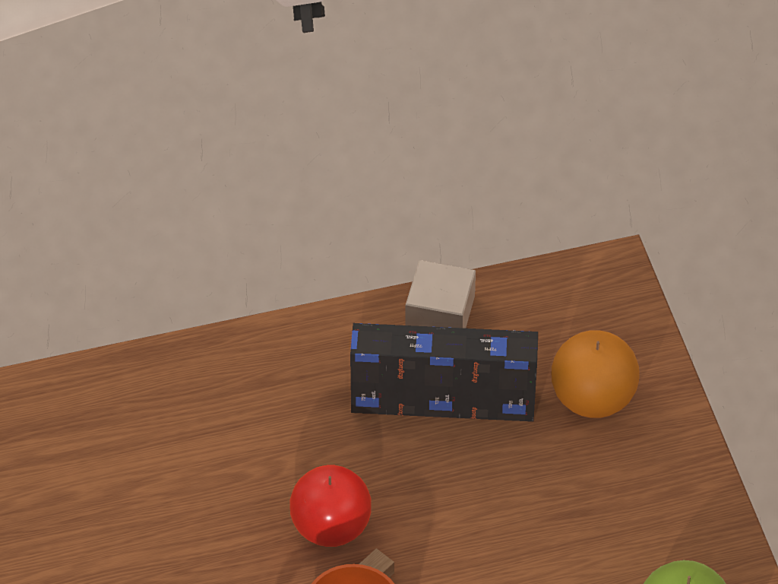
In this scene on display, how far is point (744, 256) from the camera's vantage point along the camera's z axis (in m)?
3.811

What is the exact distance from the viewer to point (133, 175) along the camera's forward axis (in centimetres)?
389.6

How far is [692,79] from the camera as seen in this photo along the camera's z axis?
157.56 inches

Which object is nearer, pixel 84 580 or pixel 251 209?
pixel 84 580

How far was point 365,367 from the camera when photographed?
274.7cm

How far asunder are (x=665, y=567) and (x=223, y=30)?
64.00 inches

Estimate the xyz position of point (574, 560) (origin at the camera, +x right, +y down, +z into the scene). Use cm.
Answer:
(16.5, 23.9, 270.0)

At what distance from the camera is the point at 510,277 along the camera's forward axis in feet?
9.531

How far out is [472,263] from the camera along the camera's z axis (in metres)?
3.804

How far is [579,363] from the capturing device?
9.025 feet

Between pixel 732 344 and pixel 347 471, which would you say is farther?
pixel 732 344

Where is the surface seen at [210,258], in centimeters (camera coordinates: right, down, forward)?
(-22.4, -4.2, 380.9)

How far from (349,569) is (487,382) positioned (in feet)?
0.832

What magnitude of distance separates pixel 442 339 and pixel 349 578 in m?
0.259

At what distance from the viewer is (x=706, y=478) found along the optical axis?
275.6 centimetres

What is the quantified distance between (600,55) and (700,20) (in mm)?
152
